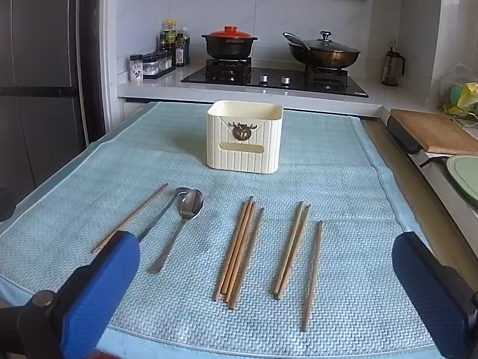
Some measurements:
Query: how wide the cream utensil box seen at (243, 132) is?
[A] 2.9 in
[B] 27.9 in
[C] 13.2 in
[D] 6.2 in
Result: [D]
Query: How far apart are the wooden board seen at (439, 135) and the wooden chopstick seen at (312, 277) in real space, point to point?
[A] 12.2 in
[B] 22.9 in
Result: [B]
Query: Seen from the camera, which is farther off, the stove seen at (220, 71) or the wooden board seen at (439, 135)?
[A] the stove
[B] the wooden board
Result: [A]
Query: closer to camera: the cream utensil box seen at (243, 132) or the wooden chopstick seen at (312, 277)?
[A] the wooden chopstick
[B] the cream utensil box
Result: [A]
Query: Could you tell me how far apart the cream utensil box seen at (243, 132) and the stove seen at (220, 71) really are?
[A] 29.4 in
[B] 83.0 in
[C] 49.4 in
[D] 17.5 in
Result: [A]
